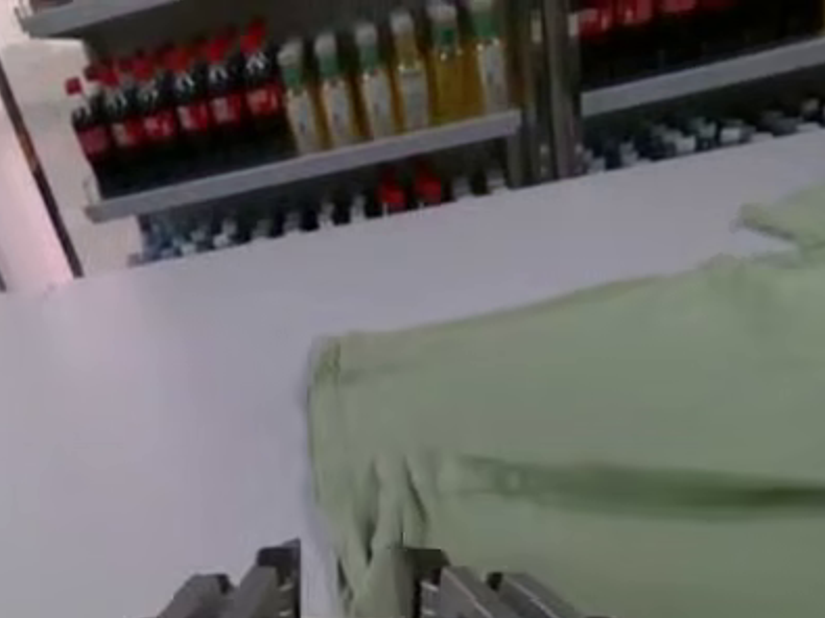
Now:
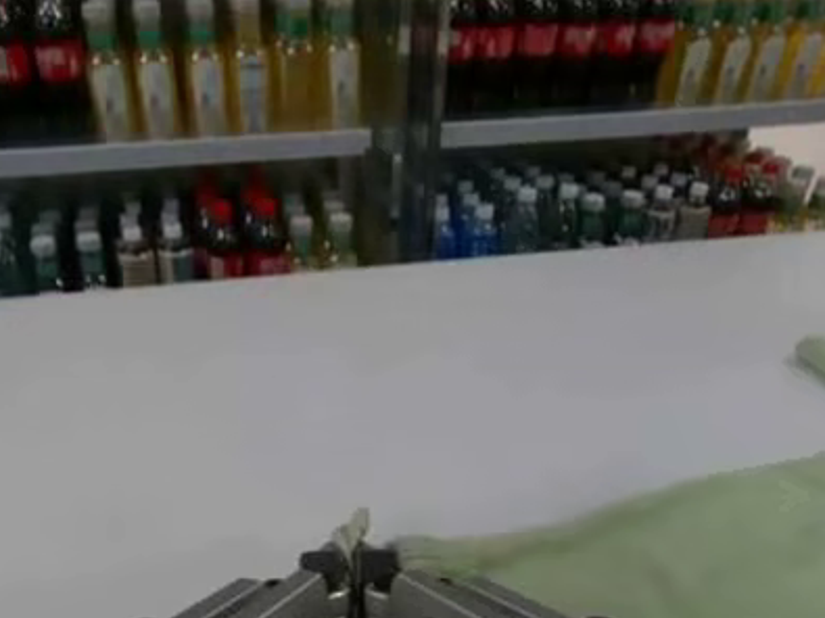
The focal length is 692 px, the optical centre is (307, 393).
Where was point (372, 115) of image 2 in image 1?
[521, 98]
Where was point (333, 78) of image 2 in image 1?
[482, 71]
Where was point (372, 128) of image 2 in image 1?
[521, 108]
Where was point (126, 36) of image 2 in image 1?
[311, 71]
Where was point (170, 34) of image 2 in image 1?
[344, 63]
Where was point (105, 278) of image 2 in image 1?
hidden
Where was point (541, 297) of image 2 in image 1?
[572, 202]
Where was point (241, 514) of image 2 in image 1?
[338, 323]
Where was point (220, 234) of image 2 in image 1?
hidden
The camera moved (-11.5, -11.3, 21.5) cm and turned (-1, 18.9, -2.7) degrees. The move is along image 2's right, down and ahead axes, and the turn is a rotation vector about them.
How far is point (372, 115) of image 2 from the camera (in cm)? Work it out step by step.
In image 1: (521, 98)
Lens distortion: small
Without the rotation = (521, 98) rotated by (1, -18.9, 2.7) degrees = (300, 103)
Disparity in x = 300 - 372 = -72 px
Pixels from centre = 300 - 307 = -7 px
Depth = (focal length * move right - pixels from centre * move ahead) / disparity = (692 * (-11.5) - (-7) * 21.5) / (-72) = (-7958 - (-150.5)) / (-72) = -7807.5 / (-72) = 108.4 cm
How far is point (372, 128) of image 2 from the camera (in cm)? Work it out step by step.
In image 1: (521, 108)
Lens distortion: small
Without the rotation = (521, 108) rotated by (1, -18.9, 2.7) degrees = (300, 112)
Disparity in x = 300 - 372 = -72 px
Pixels from centre = 300 - 307 = -7 px
Depth = (focal length * move right - pixels from centre * move ahead) / disparity = (692 * (-11.5) - (-7) * 21.5) / (-72) = (-7958 - (-150.5)) / (-72) = -7807.5 / (-72) = 108.4 cm
